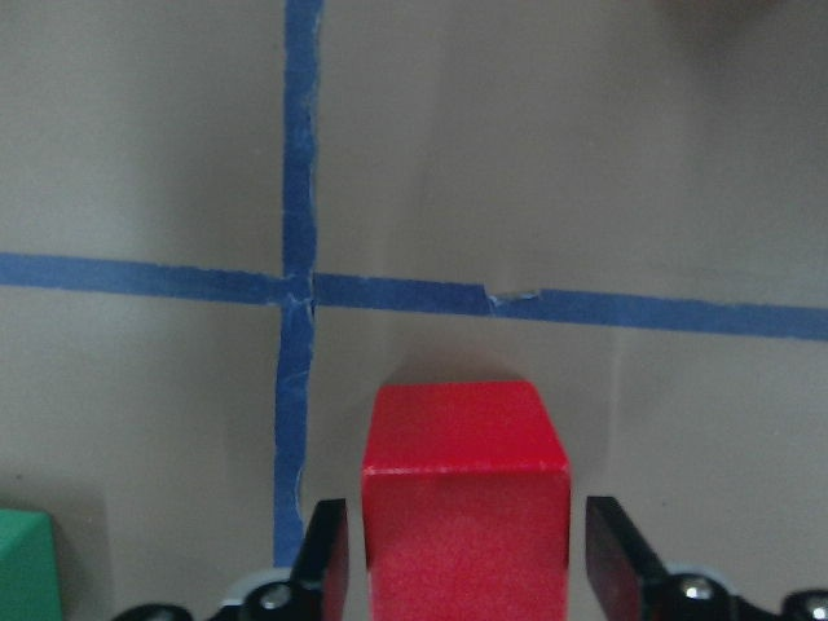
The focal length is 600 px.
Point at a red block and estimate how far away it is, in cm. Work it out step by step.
Location: (467, 466)
Endpoints: (362, 501), (568, 501)
Size in pixels = 568 − 362 = 206 px
Actual size ≈ 4.7 cm
Distance = focal length × actual size / size in pixels = 600 × 4.7 / 206 = 13.7 cm
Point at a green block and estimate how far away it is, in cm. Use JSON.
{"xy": [30, 598], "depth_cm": 19.0}
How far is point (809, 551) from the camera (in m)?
0.200
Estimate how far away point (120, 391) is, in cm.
18.6
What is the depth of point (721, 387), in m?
0.184
